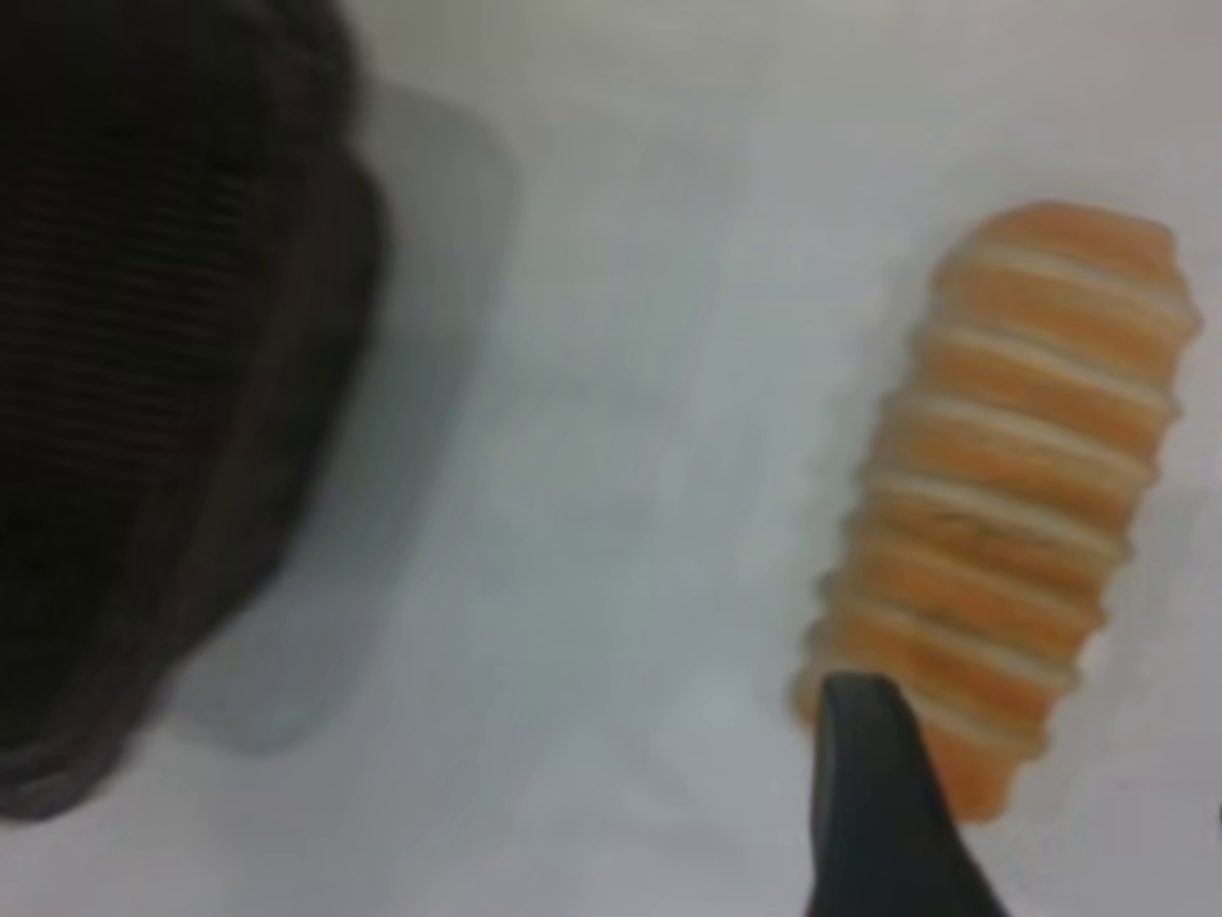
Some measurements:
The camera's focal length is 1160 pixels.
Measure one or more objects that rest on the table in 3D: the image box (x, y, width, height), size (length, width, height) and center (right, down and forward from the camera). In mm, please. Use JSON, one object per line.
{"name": "orange ridged toy bread", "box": [794, 203, 405, 617], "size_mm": [144, 59, 43], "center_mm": [95, 9, 285]}

